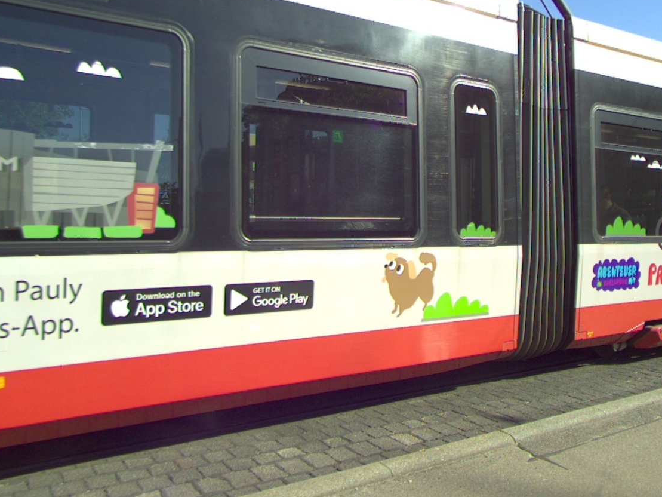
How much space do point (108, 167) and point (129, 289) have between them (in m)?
0.65

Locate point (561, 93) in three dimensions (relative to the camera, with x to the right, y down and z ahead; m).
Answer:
(2.13, -1.38, 5.36)

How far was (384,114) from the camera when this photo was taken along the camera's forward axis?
22.9 ft

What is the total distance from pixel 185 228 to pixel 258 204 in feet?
1.59

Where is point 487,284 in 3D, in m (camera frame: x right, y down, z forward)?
(1.27, 0.28, 4.80)

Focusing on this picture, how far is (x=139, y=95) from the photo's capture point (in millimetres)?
5531

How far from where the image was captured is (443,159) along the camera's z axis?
4.54 meters

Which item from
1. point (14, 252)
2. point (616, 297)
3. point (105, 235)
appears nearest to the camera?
point (14, 252)

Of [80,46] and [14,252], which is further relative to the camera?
[80,46]

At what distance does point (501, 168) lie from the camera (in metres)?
4.97

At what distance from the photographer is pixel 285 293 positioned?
3.76 meters

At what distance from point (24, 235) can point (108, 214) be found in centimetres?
43

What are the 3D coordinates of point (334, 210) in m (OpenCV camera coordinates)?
(0.04, -0.42, 6.60)

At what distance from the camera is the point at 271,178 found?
144 inches

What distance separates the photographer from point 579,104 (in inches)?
214

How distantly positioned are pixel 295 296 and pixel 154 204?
3.57 ft

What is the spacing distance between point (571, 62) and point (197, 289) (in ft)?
13.5

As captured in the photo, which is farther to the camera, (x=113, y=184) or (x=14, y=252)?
(x=113, y=184)

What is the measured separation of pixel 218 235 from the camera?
3.59m

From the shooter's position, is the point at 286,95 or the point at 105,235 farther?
the point at 286,95

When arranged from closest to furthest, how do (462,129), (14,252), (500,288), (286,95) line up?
(14,252) < (286,95) < (462,129) < (500,288)

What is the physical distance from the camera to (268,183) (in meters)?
3.69

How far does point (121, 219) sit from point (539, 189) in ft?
12.1
